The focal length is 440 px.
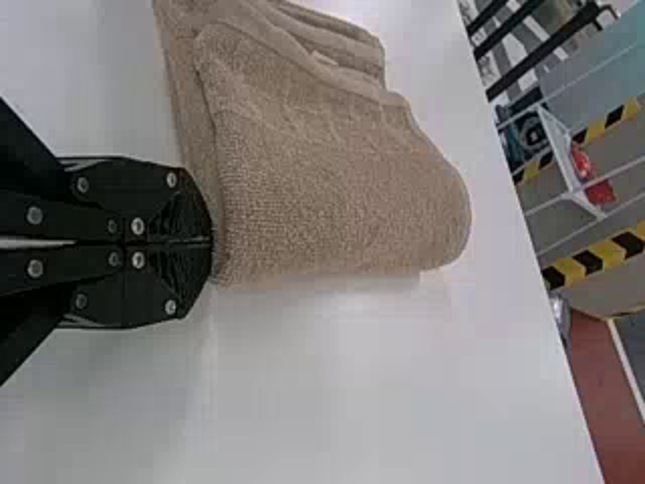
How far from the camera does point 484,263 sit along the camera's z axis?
1.220 ft

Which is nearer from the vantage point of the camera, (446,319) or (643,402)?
(446,319)

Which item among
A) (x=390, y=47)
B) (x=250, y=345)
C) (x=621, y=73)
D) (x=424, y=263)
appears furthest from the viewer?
(x=621, y=73)

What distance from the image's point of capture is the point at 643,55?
196.0cm

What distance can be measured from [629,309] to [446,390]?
266.6 centimetres

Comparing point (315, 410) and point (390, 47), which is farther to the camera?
point (390, 47)

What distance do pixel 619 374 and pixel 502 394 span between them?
8.978 feet

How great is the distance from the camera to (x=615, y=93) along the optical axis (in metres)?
2.052

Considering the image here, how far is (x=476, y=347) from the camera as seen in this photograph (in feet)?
1.025

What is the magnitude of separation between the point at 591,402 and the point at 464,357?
7.578 ft

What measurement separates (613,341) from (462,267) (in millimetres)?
2850

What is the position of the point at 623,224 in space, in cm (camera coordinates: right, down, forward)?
(134.0, -7.6, 182.4)

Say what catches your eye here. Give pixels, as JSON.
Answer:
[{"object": "towel", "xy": [331, 190]}]

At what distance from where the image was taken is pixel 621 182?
1.887m

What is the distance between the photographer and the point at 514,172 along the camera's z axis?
2.427 metres

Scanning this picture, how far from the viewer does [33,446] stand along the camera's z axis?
155 mm

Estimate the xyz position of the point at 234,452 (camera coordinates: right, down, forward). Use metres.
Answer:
(-0.036, 0.089, 0.188)

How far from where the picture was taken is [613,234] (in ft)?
6.073
